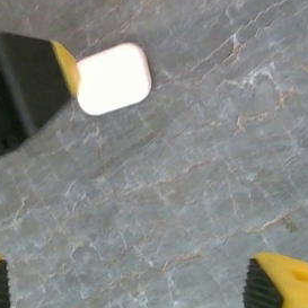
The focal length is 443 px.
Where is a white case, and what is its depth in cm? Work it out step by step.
Pixel: (114, 78)
Endpoints: (102, 51), (120, 107)
Span in the image = √((120 − 102)² + (107 − 51)²) = 59 px
Real span ≈ 4.3 cm
Depth = focal length × real span / span in the image = 443 × 4.3 / 59 = 32.3 cm
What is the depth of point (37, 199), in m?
0.361
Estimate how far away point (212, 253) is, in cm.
30.2
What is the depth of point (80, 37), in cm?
35.8
